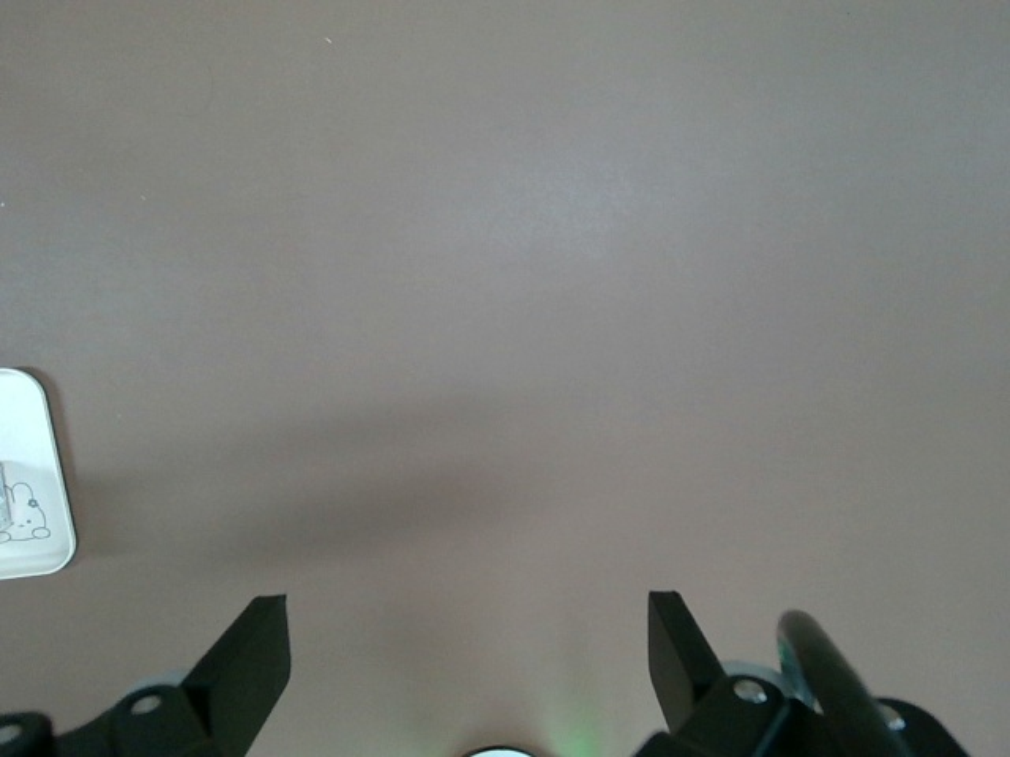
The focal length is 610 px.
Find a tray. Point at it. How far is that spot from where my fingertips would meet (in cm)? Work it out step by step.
Where the fingertips would meet: at (468, 603), depth ≈ 16.4 cm
Tray: at (33, 473), depth ≈ 62.9 cm
Forward = object depth - fingertip depth = 62.9 - 16.4 = 46.5 cm
Right of the fingertips ≈ -48.3 cm
Down from the fingertips ≈ 3.7 cm
Distance = √(forward² + right² + down²) = √(46.5² + (-48.3)² + 3.7²) = 67.1 cm
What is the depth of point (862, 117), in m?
0.608
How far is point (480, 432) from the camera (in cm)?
64.2
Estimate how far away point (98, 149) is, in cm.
58.9
